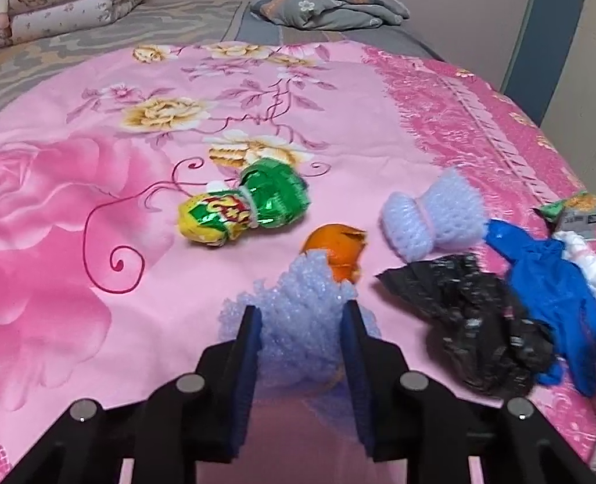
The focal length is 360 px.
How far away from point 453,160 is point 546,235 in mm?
134

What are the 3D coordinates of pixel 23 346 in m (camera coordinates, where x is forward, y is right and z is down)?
(0.169, -0.173, 0.068)

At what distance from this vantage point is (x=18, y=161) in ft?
0.89

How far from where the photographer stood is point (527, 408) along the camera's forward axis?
61 millimetres

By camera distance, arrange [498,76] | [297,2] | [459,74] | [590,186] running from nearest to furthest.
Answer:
[459,74]
[297,2]
[590,186]
[498,76]

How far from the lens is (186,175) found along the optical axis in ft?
0.97

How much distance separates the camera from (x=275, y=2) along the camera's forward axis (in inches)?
36.54

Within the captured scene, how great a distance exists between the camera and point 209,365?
0.09 meters

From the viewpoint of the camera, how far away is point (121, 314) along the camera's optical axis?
0.20m

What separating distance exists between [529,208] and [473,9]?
1.52 meters

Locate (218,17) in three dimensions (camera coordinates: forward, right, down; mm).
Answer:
(1028, -276, -768)

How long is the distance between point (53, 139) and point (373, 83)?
1.480ft

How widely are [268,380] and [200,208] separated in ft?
0.48

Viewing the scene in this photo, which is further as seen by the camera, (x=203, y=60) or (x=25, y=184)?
(x=203, y=60)

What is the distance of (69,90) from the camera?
41.2 centimetres

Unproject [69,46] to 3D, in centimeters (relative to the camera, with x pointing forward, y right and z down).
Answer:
(80.8, -70.7, -59.3)

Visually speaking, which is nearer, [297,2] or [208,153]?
[208,153]

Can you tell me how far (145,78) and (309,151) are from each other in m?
0.31

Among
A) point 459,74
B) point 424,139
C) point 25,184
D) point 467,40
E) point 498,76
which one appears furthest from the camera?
point 498,76

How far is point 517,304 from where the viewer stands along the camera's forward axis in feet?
0.60

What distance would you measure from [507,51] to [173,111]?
1.75 meters

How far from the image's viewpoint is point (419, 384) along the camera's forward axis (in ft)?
0.24
